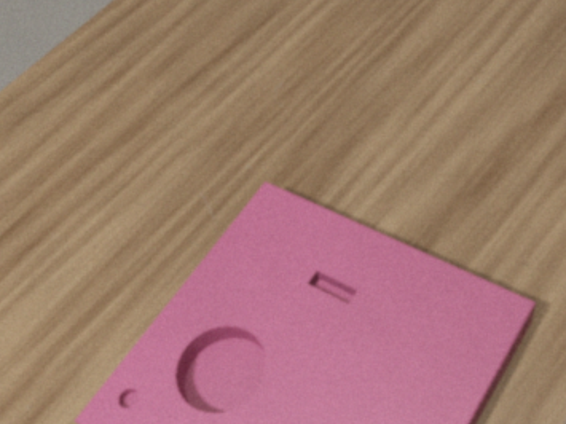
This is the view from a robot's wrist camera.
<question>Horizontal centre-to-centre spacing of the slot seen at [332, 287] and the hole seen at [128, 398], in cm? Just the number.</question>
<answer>8.1</answer>
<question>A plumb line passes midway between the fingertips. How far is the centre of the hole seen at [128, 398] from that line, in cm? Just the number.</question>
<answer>7.9</answer>
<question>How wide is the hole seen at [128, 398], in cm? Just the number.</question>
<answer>0.7</answer>
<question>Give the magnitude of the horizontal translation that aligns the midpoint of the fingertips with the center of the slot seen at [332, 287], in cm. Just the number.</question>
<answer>9.3</answer>
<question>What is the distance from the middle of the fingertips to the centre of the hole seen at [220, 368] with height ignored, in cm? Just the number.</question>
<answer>6.8</answer>
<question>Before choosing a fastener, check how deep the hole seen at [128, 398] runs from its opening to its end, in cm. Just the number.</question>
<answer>0.4</answer>
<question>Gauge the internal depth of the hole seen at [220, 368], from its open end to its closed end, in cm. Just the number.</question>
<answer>1.0</answer>
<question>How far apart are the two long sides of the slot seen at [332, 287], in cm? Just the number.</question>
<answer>0.6</answer>
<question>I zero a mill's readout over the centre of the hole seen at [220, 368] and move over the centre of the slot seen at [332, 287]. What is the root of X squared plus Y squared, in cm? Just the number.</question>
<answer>4.9</answer>
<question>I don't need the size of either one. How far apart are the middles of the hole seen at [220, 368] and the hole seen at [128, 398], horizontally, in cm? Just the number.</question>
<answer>3.4</answer>
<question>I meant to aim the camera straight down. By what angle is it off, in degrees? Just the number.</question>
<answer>37</answer>
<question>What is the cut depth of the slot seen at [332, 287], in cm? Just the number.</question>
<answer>0.6</answer>
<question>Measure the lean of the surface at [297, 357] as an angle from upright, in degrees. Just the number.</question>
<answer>90</answer>
